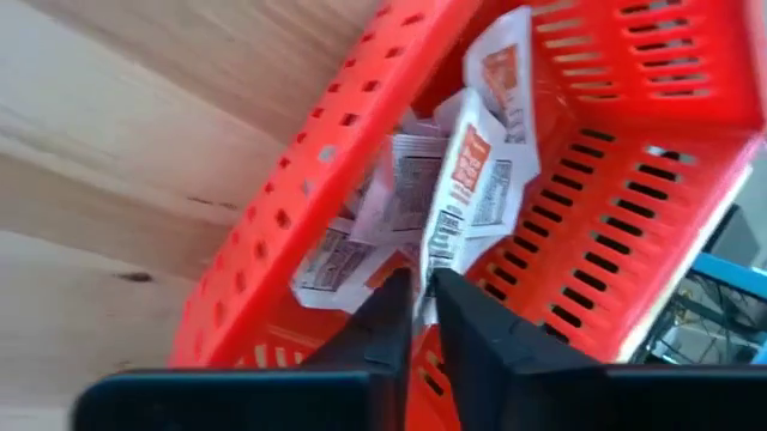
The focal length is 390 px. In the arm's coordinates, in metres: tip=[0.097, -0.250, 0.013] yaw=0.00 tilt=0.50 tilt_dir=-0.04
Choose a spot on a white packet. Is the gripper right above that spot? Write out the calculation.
White packet: pixel (392, 213)
Where the gripper would land: (398, 260)
Error right in the picture ≈ -0.003 m
Error up in the picture ≈ 0.017 m
Picture right, in the arm's axes = (cos(yaw), sin(yaw)) = (cos(0.00), sin(0.00)) = (1.000, 0.000)
Picture up, in the arm's axes = (-sin(yaw), cos(yaw)) = (0.000, 1.000)
Move = error right · picture right + error up · picture up = -0.003 · (1.000, 0.000) + 0.017 · (0.000, 1.000) = (-0.003, 0.017) m
Target = tip + move = (0.097, -0.250) + (-0.003, 0.017) = (0.094, -0.233) m
Distance to move = √((-0.003)² + 0.017²) = 0.017 m
Lined up (within 0.02 m)? 0.017 < 0.02, so yes
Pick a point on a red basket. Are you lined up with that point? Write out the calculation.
Red basket: pixel (651, 113)
Where the gripper would land: (398, 260)
Error right in the picture ≈ 0.084 m
Error up in the picture ≈ 0.043 m
Picture right, in the arm's axes = (cos(yaw), sin(yaw)) = (cos(0.00), sin(0.00)) = (1.000, 0.000)
Picture up, in the arm's axes = (-sin(yaw), cos(yaw)) = (0.000, 1.000)
Move = error right · picture right + error up · picture up = 0.084 · (1.000, 0.000) + 0.043 · (0.000, 1.000) = (0.084, 0.043) m
Target = tip + move = (0.097, -0.250) + (0.084, 0.043) = (0.181, -0.207) m
Distance to move = √(0.084² + 0.043²) = 0.094 m
Lined up (within 0.02 m)? 0.094 ≥ 0.02, so no
